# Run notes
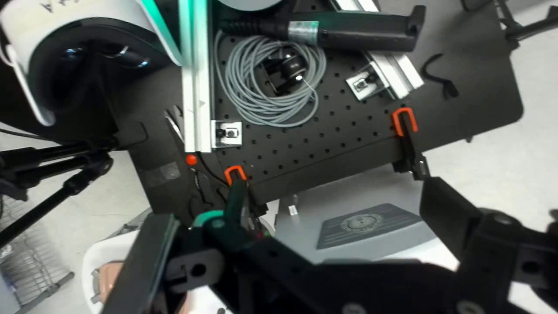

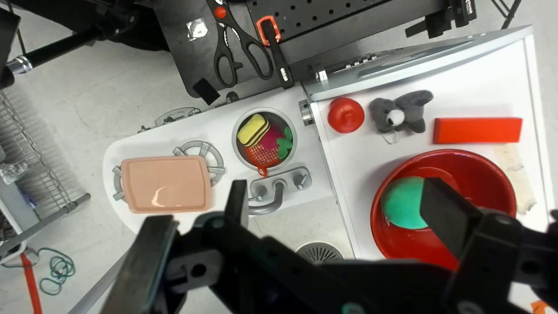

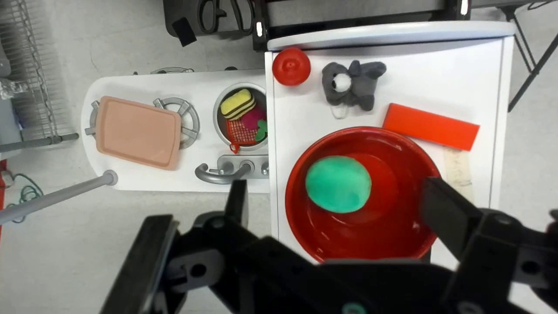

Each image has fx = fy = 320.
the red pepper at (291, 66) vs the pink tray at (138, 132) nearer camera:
red pepper
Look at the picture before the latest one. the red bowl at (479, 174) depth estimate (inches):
14.5
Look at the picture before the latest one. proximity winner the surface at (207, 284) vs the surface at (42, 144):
surface at (207, 284)
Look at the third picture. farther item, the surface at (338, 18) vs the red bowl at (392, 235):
surface at (338, 18)
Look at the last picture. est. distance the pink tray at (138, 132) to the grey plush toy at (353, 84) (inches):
24.8
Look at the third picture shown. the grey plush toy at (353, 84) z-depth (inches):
13.2
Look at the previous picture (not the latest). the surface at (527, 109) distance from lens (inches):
14.9
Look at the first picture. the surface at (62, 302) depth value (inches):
54.1
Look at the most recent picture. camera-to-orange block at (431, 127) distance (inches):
13.6
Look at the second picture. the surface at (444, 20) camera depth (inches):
19.2
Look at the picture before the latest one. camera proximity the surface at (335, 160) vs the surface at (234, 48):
surface at (335, 160)
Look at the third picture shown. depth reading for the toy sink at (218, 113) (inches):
30.9
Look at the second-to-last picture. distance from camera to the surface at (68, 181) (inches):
53.8
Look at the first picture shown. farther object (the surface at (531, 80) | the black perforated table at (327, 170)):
surface at (531, 80)
